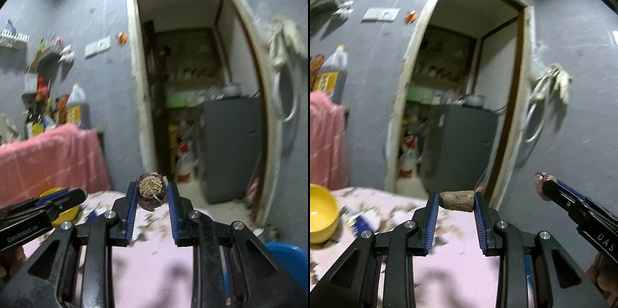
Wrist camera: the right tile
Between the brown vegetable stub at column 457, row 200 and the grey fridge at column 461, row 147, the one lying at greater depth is the grey fridge.
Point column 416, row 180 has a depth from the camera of 61.1 inches.
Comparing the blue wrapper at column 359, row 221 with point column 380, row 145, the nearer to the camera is the blue wrapper at column 359, row 221.
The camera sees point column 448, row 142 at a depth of 43.4 inches.
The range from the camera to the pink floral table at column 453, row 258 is 8.6 inches.
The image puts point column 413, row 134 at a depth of 61.8 inches.
